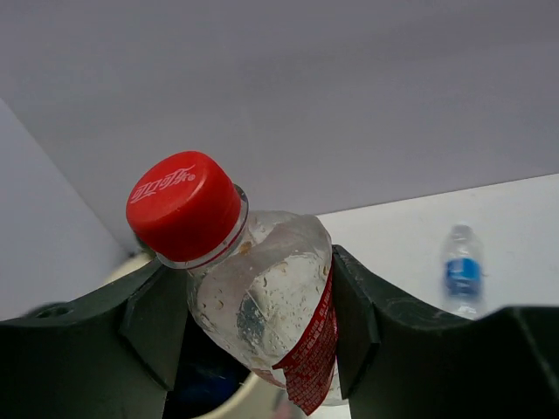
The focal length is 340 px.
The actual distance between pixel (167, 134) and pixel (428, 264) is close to 21.2in.
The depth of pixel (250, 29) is 20.0in.
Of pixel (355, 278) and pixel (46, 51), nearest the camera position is pixel (355, 278).
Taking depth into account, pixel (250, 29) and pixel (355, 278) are 19.9in apart.
